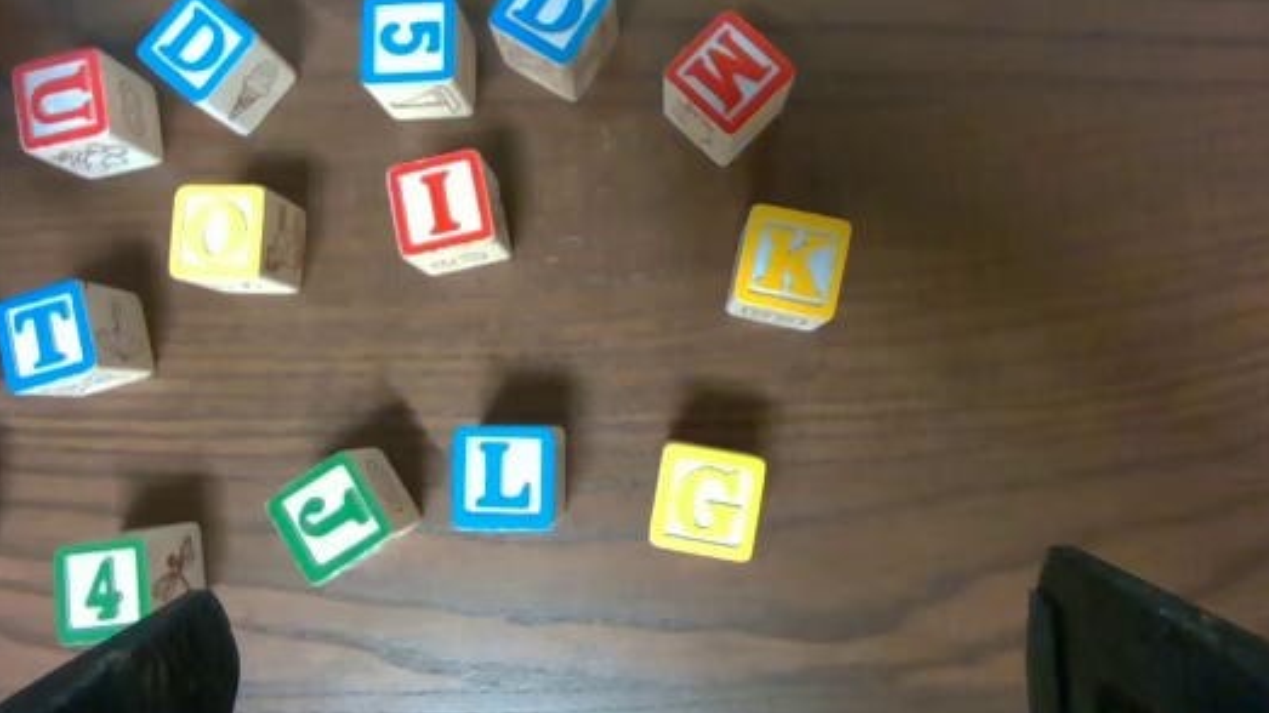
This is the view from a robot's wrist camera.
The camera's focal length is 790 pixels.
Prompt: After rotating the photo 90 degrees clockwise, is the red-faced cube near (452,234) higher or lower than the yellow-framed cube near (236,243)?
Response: lower

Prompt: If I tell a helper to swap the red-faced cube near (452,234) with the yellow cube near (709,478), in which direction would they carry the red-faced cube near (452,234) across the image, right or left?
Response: right

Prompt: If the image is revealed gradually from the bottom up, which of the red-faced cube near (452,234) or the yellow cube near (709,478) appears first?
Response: the yellow cube

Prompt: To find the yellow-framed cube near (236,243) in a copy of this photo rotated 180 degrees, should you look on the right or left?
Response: right

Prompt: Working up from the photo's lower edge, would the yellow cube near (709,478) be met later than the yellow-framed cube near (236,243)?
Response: no

